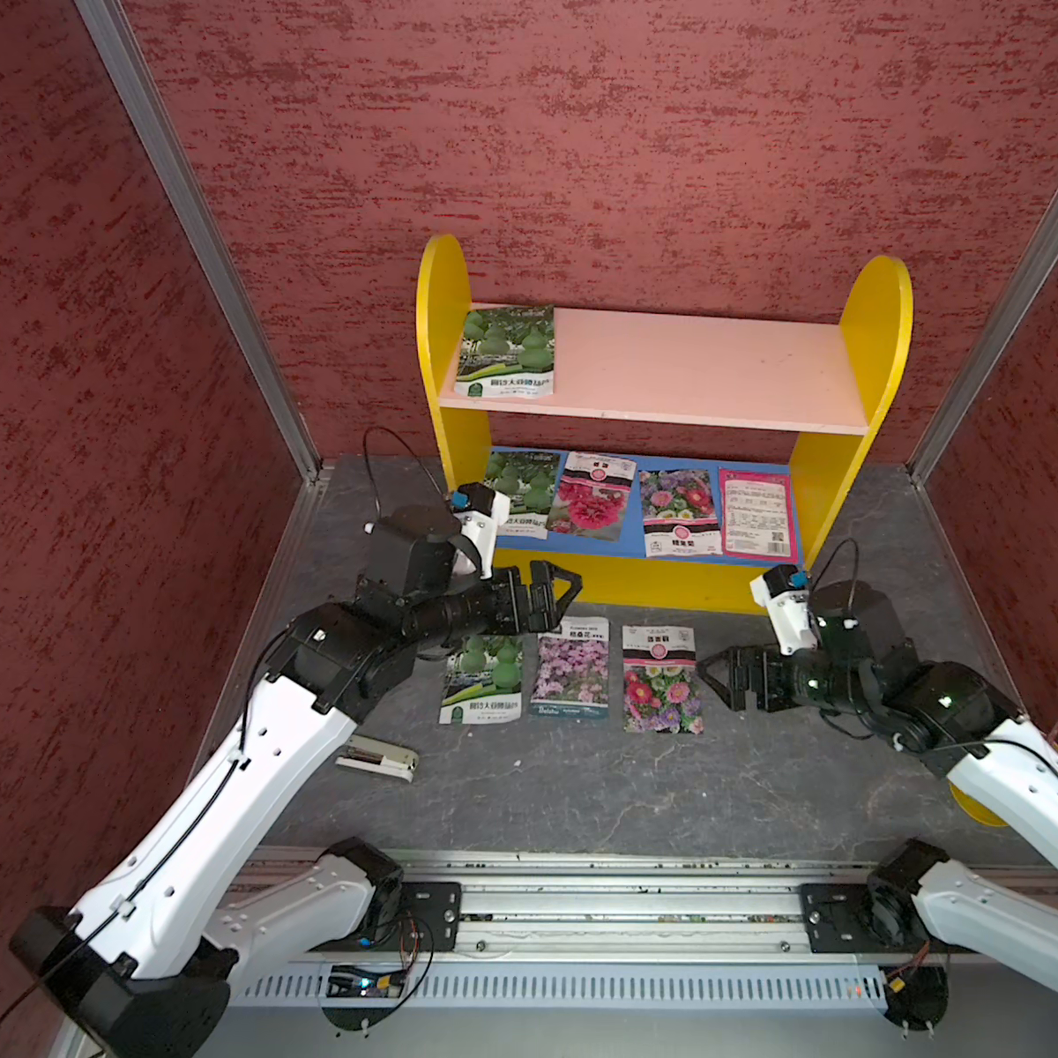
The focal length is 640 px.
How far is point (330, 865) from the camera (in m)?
0.633
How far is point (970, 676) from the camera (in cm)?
52.4
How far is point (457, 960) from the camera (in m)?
0.734
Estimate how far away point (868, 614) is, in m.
0.540
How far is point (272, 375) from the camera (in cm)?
108.2
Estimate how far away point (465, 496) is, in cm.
61.4
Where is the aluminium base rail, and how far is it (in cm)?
(443, 903), 75.7 cm
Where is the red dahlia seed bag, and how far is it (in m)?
(592, 501), 0.985 m
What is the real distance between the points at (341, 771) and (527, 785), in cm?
25.1
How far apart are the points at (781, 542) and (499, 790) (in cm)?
52.6
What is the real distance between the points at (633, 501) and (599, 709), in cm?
31.4
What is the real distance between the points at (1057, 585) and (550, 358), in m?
0.789
